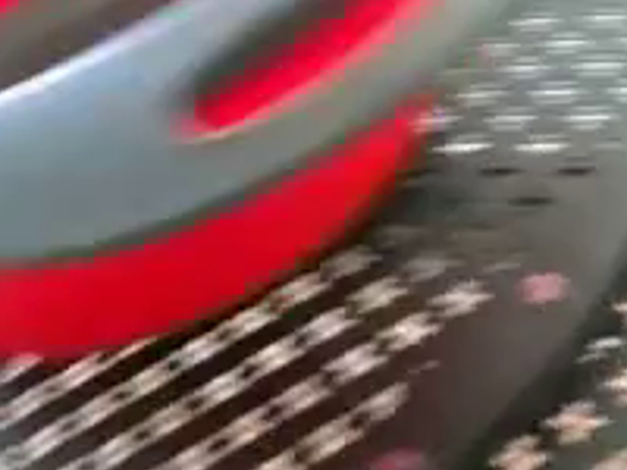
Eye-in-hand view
How far away does the spot at pixel (490, 92) sit from the point where this was shot?
Answer:
About 22.3 cm
Which of the two, the spot at pixel (346, 459) or the spot at pixel (393, 155), is further from the camera?
Answer:
The spot at pixel (393, 155)
Pick the nearer of the spot at pixel (20, 252) and the spot at pixel (490, 170).
Answer:
The spot at pixel (20, 252)
Need depth of the spot at pixel (145, 130) from the camera.
Answer:
About 10.7 cm
